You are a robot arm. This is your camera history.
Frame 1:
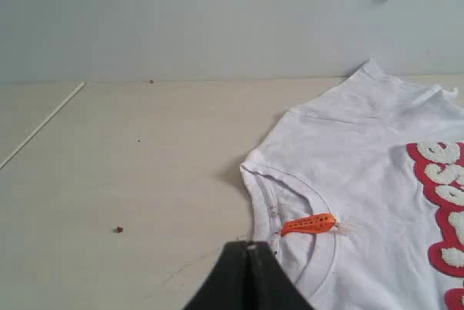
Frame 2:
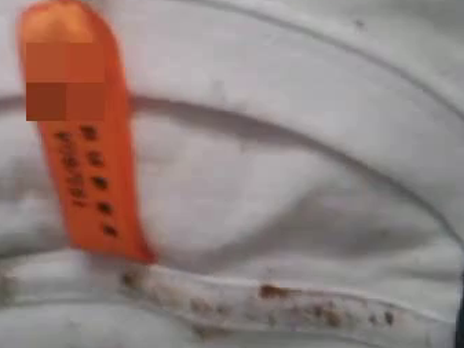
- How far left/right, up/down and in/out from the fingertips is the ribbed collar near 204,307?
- Shift 0.1 cm right, 0.8 cm down and 1.1 cm forward.
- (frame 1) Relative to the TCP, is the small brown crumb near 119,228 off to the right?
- No
